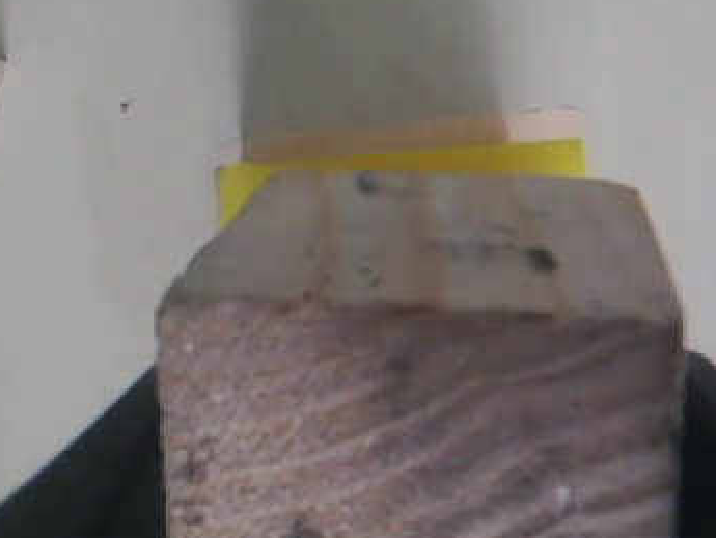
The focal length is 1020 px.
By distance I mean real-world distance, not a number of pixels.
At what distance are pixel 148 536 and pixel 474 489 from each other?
0.03m

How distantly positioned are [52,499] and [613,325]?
0.05m

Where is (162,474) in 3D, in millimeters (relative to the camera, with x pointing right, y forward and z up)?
(-18, 98, -18)

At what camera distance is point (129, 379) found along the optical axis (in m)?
0.31

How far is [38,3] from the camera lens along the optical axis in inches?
11.57

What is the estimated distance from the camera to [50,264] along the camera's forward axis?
0.30 m

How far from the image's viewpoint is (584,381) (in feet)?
0.29

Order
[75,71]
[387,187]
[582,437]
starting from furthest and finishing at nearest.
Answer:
1. [75,71]
2. [387,187]
3. [582,437]

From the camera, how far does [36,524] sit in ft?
0.28

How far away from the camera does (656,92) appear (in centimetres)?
30.7

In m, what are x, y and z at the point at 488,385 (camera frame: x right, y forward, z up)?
(0.011, 0.088, -0.010)

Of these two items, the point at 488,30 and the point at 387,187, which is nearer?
the point at 387,187

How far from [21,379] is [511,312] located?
0.24 m

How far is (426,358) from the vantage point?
8.8 centimetres

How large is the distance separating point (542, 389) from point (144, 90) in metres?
0.23

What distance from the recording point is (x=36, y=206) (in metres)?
0.30

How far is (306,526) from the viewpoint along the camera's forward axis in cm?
8.4

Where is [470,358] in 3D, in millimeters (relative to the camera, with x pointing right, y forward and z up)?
(10, 88, -8)

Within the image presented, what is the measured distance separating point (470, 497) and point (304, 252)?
2.8 centimetres

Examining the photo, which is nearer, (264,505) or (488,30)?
(264,505)

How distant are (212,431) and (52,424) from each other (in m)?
0.23

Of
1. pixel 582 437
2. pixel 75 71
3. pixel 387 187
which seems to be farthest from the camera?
pixel 75 71
